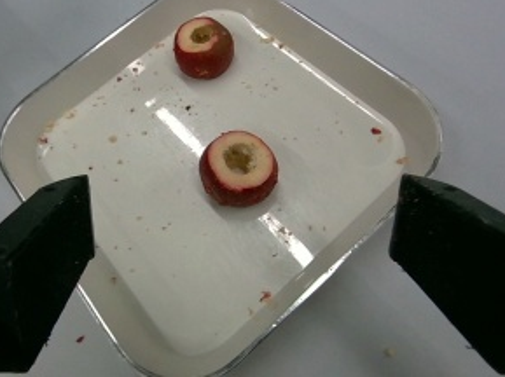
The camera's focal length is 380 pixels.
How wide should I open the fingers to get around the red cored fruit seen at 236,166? 3.0 centimeters
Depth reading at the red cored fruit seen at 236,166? 14.8 centimeters
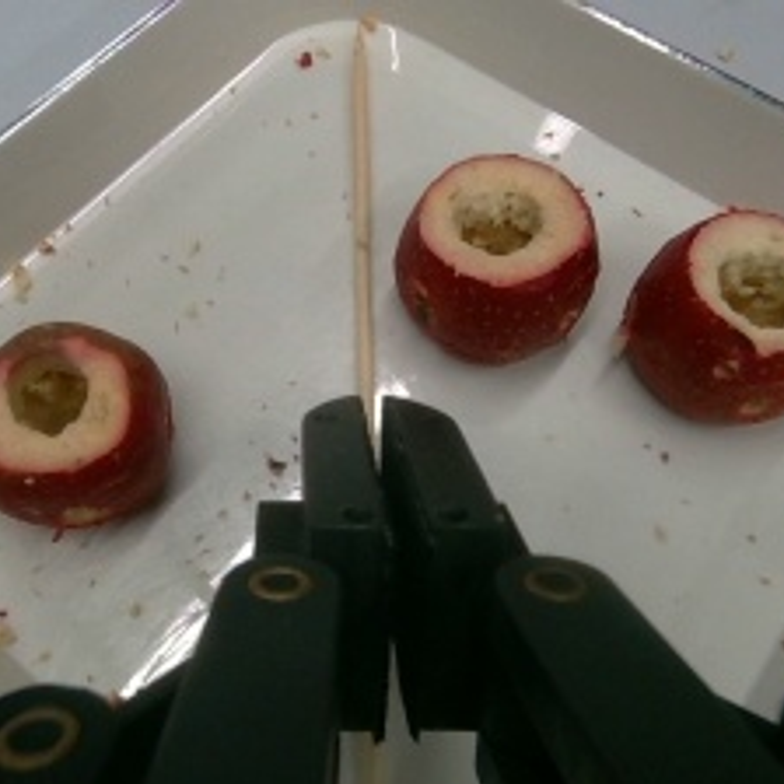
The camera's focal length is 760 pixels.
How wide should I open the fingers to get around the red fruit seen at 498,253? 2.8 centimeters
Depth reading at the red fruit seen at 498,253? 11.4 centimeters
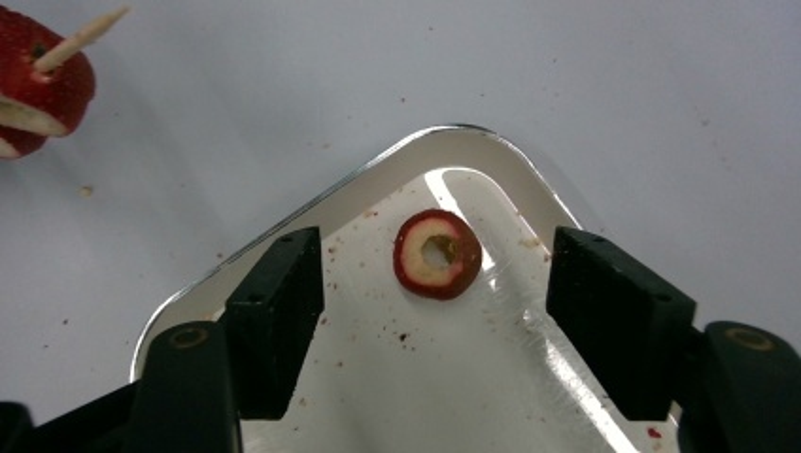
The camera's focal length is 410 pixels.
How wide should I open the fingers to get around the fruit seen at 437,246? 2.7 centimeters
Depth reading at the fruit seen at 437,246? 13.2 centimeters
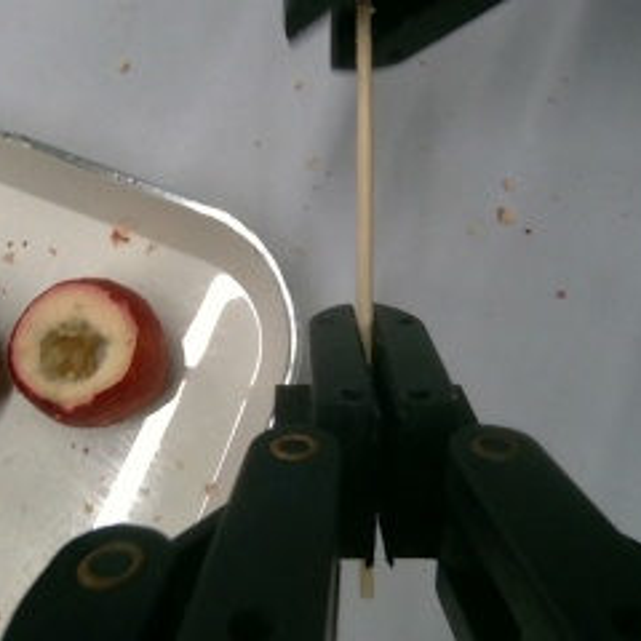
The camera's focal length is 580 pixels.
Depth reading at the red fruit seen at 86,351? 11.4 centimeters
